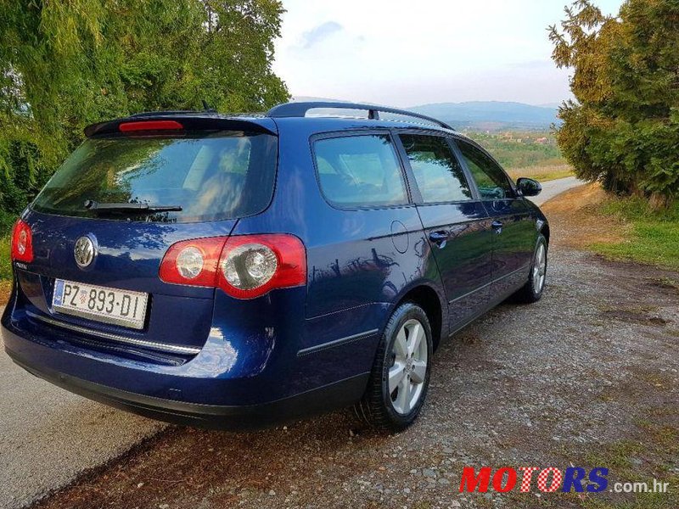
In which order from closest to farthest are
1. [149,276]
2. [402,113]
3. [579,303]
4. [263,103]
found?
[149,276] < [402,113] < [579,303] < [263,103]

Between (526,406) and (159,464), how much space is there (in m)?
2.19

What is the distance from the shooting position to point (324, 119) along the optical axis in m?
2.84

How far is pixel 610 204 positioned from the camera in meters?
14.8

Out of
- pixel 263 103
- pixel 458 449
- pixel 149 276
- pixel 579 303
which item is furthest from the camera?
pixel 263 103

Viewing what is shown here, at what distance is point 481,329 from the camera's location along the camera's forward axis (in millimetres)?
5020

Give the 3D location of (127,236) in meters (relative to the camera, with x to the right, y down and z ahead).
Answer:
(-0.91, -0.08, 2.33)

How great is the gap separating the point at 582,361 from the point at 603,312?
1.66m

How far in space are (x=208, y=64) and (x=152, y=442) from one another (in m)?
26.0

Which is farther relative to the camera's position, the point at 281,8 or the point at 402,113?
the point at 281,8

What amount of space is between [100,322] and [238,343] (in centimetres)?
71

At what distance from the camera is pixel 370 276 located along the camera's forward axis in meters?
2.67

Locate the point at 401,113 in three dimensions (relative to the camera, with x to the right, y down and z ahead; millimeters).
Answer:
(429, -972, 3719)

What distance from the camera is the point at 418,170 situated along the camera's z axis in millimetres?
3447

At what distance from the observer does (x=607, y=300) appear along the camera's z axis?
6105 millimetres

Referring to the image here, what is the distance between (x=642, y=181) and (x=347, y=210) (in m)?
12.2

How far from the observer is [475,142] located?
15.2ft

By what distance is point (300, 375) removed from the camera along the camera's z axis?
2350mm

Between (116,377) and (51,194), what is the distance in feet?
3.66

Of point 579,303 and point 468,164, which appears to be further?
point 579,303

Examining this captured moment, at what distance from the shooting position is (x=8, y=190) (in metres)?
12.9

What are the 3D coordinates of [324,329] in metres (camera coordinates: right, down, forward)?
(-0.07, 0.34, 2.42)

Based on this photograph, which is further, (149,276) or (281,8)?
(281,8)
